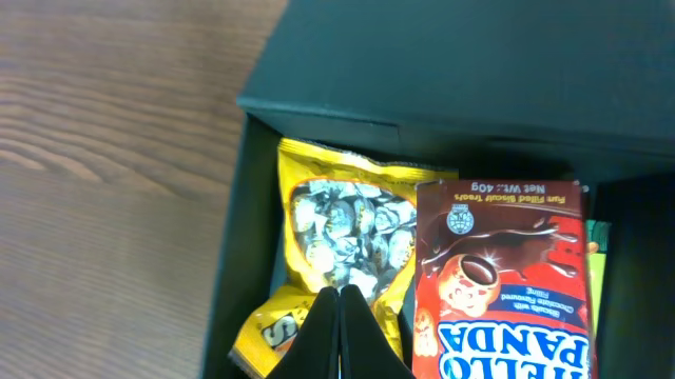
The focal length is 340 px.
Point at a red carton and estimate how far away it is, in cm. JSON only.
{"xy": [501, 275], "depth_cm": 14.4}
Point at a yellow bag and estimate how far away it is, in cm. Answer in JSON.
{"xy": [343, 226], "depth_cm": 19.9}
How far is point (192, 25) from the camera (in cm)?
27.6
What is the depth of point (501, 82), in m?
0.155
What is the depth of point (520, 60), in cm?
16.1
